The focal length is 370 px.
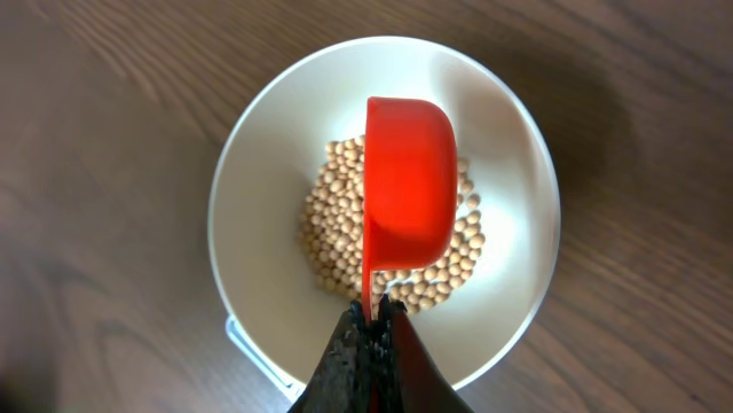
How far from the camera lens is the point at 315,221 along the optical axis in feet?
0.78

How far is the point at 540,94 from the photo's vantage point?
0.800ft

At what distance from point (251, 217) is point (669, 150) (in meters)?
0.25

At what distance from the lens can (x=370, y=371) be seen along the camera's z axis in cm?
6.8

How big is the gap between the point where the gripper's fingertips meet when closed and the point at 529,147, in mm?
105

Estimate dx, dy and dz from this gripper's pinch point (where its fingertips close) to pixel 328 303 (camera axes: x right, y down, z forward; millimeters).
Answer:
(-21, 25, 131)

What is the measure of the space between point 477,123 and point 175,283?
0.29m

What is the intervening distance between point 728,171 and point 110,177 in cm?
49.2

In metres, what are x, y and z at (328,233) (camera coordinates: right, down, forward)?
(-0.022, 0.018, 0.236)

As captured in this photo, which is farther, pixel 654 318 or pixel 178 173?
pixel 178 173

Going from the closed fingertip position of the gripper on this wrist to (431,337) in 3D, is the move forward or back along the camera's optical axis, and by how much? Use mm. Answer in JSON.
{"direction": "forward", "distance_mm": 100}

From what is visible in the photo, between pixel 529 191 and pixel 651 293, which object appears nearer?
pixel 529 191

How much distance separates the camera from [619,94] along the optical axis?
228 millimetres

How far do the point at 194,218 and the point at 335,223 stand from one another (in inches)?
6.51

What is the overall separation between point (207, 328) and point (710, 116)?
38.1 cm

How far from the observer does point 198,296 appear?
322 mm

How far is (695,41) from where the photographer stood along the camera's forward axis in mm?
217

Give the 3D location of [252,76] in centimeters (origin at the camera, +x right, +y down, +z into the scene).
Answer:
(-9.8, -11.3, 32.7)

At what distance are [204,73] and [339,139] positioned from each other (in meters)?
0.19

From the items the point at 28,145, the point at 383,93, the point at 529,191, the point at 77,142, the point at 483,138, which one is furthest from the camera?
the point at 28,145

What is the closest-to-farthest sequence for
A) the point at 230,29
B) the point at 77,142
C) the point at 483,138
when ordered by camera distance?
1. the point at 483,138
2. the point at 230,29
3. the point at 77,142

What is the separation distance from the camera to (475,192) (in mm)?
209

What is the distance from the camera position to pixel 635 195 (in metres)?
0.22

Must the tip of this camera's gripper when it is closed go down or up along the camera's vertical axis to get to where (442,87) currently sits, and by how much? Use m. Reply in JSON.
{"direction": "up", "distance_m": 0.092}

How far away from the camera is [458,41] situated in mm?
266

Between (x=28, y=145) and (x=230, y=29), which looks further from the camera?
(x=28, y=145)

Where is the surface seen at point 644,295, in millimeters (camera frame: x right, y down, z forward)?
(163, 53, 213)
